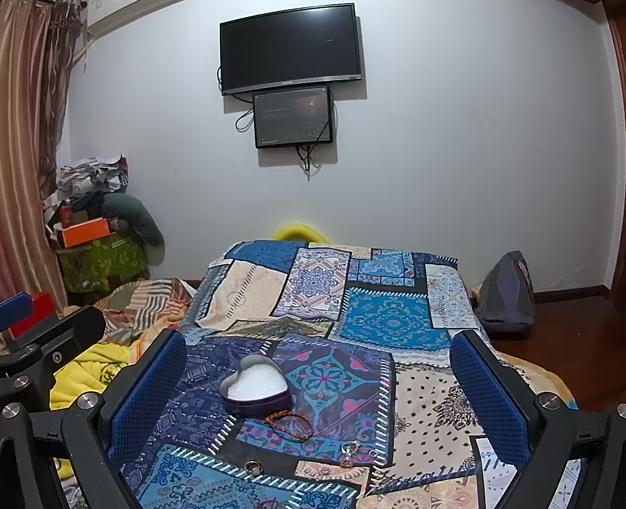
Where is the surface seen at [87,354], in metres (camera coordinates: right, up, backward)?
(-0.504, -0.228, -0.553)

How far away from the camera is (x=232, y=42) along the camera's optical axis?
135.9cm

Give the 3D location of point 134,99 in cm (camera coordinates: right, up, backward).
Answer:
(-113.1, 96.3, -159.5)

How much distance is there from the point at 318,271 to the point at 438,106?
111.4cm

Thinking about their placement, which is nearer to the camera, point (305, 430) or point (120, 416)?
point (120, 416)

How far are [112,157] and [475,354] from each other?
212.1cm

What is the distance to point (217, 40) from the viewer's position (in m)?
1.432

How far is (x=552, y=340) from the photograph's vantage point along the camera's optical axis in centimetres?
127.8

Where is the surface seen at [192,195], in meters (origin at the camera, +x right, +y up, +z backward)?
(-0.703, 0.340, -1.731)

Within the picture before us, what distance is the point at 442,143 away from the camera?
1.452 meters

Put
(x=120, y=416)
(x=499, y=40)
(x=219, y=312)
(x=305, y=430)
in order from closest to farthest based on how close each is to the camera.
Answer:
1. (x=120, y=416)
2. (x=305, y=430)
3. (x=219, y=312)
4. (x=499, y=40)

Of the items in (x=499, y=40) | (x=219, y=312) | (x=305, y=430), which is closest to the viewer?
(x=305, y=430)

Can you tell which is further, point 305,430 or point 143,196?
point 143,196

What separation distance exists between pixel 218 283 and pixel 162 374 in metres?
0.782

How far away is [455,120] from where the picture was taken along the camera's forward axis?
55.13 inches

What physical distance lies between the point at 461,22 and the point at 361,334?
1.654 metres

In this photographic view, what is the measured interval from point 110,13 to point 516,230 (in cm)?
288.4

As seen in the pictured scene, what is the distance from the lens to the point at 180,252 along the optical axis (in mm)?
1851

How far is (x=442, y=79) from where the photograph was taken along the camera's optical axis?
1.345 metres

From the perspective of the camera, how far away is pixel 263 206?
169.5 cm

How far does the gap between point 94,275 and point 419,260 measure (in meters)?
1.635

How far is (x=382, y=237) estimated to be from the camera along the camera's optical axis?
5.431ft

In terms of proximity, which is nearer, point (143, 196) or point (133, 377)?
point (133, 377)
